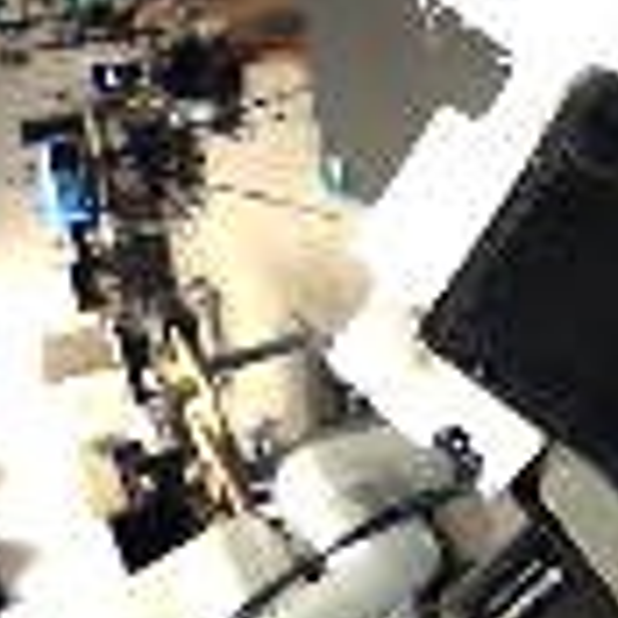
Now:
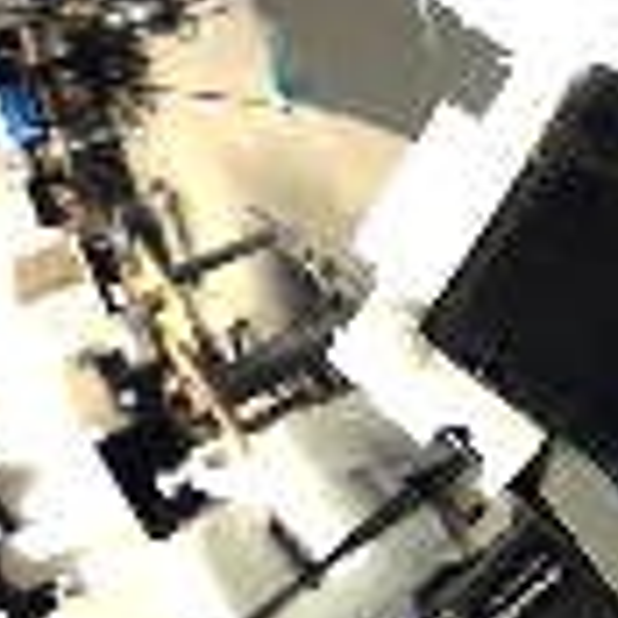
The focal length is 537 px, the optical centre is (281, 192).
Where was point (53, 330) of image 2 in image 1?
[75, 413]
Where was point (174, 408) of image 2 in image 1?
[188, 495]
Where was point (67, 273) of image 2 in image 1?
[98, 358]
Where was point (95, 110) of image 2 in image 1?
[148, 203]
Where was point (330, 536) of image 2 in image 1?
[331, 532]
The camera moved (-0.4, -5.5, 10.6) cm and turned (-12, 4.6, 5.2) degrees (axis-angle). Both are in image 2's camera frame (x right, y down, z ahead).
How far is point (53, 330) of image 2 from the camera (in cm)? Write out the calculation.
Same point in image 1: (75, 413)
Lens distortion: too large to triangulate
Depth ≈ 604.0 cm
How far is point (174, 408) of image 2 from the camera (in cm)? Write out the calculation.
Same point in image 1: (188, 495)
Lens distortion: too large to triangulate
Depth ≈ 227.0 cm
